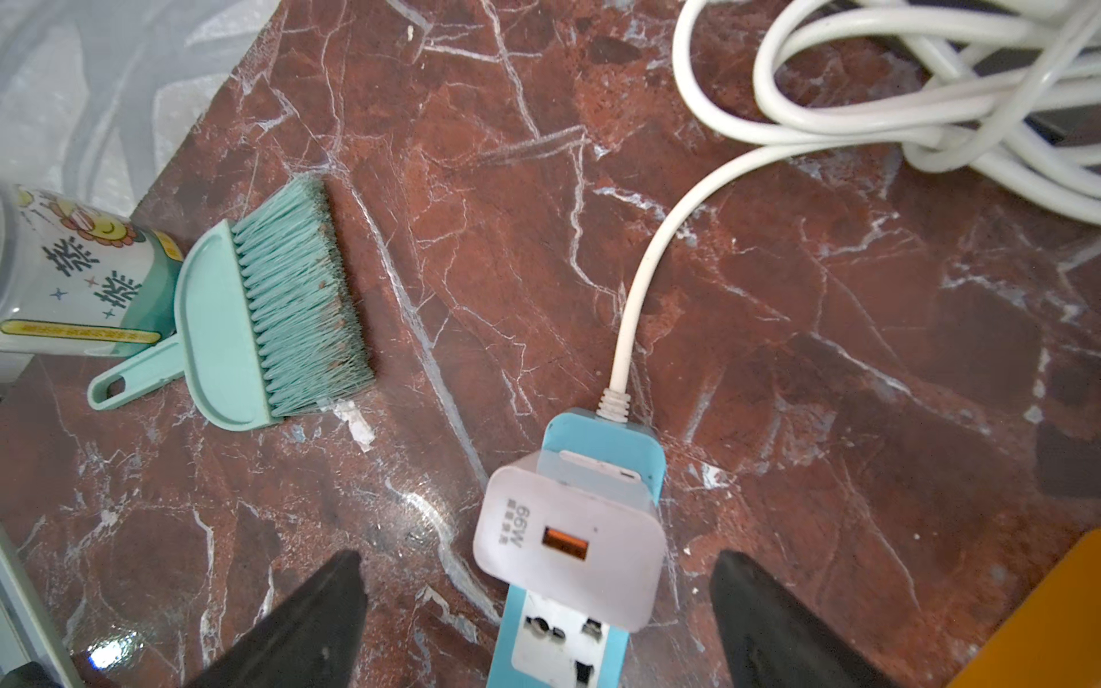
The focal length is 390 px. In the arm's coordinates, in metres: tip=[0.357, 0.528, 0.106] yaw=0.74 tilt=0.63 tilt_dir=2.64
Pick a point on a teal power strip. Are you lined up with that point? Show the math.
Teal power strip: at (625, 445)
Spot straight below the gripper: (549, 550)
Offset right in the picture: about 0.019 m
Offset up in the picture: about 0.022 m
Picture right, in the arm's axes = (cos(yaw), sin(yaw)) = (cos(0.74), sin(0.74)) = (0.738, 0.674)
Picture up, in the arm's axes = (-sin(yaw), cos(yaw)) = (-0.674, 0.738)
Move = offset right * picture right + offset up * picture up = 0.019 * (0.738, 0.674) + 0.022 * (-0.674, 0.738) = (-0.001, 0.029) m
Goal = tip + move = (0.357, 0.528) + (-0.001, 0.029) = (0.356, 0.557) m
Distance to move = sqrt((-0.001)^2 + 0.029^2) = 0.029 m
Lined up (within 0.02 m)? 0.029 >= 0.02, so no
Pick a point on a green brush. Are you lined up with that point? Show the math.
Green brush: at (265, 347)
Spot straight below the gripper: (549, 550)
Offset right in the picture: about -0.179 m
Offset up in the picture: about 0.065 m
Picture right, in the arm's axes = (cos(yaw), sin(yaw)) = (cos(0.74), sin(0.74)) = (0.738, 0.674)
Picture up, in the arm's axes = (-sin(yaw), cos(yaw)) = (-0.674, 0.738)
Move = offset right * picture right + offset up * picture up = -0.179 * (0.738, 0.674) + 0.065 * (-0.674, 0.738) = (-0.176, -0.073) m
Goal = tip + move = (0.357, 0.528) + (-0.176, -0.073) = (0.181, 0.455) m
Distance to move = sqrt((-0.176)^2 + (-0.073)^2) = 0.191 m
Lined up (within 0.02 m)? 0.191 >= 0.02, so no
